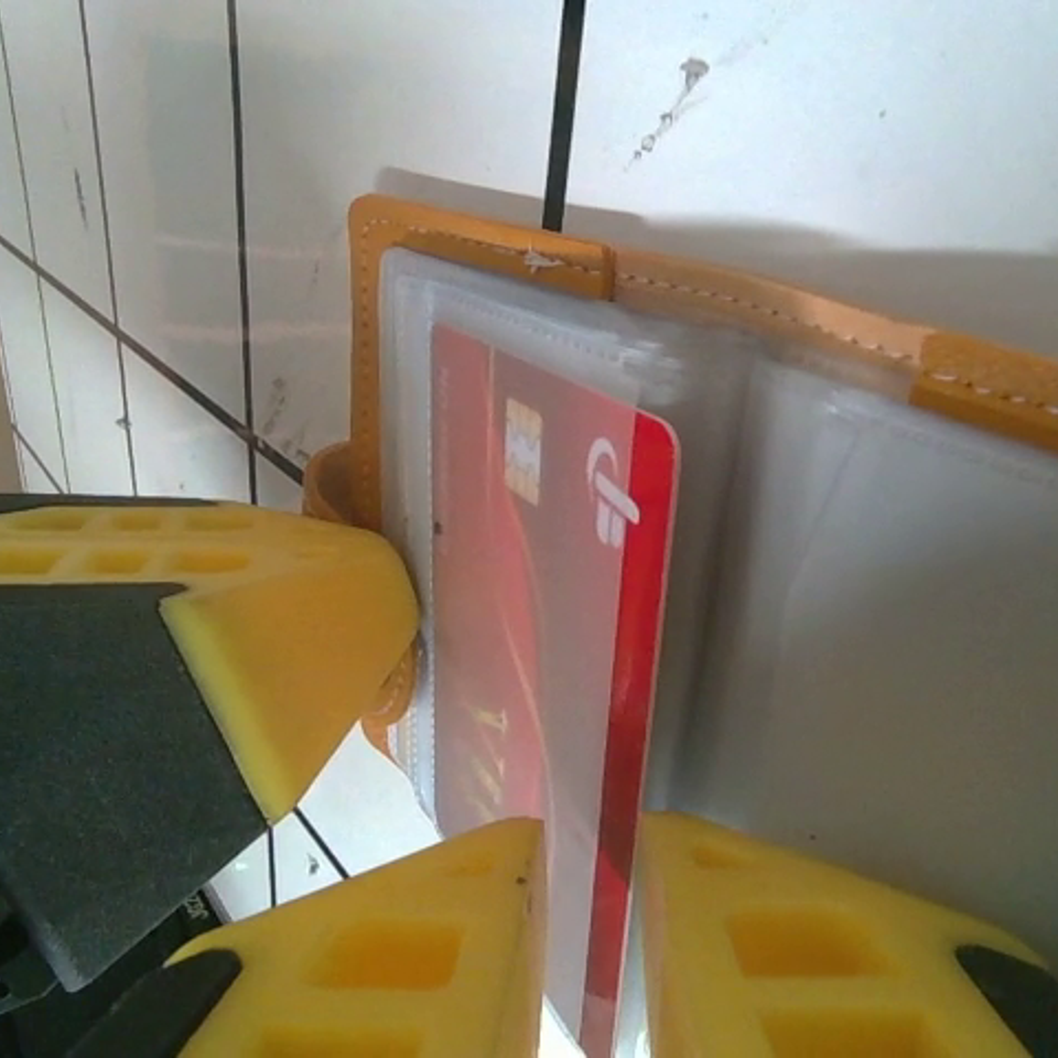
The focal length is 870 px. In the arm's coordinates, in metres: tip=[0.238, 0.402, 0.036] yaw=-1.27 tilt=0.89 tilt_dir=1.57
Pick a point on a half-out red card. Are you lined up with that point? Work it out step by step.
Half-out red card: at (554, 474)
Where the gripper would land if lowered vertically: (709, 799)
Error right in the picture ≈ -0.016 m
Error up in the picture ≈ 0.040 m
Picture right, in the arm's axes = (cos(yaw), sin(yaw)) = (cos(-1.27), sin(-1.27)) = (0.296, -0.955)
Picture up, in the arm's axes = (-sin(yaw), cos(yaw)) = (0.955, 0.296)
Move = error right * picture right + error up * picture up = -0.016 * (0.296, -0.955) + 0.040 * (0.955, 0.296) = (0.033, 0.027) m
Target = tip + move = (0.238, 0.402) + (0.033, 0.027) = (0.271, 0.429) m
Distance to move = sqrt(0.033^2 + 0.027^2) = 0.043 m
Lined up (within 0.02 m)? 0.043 >= 0.02, so no
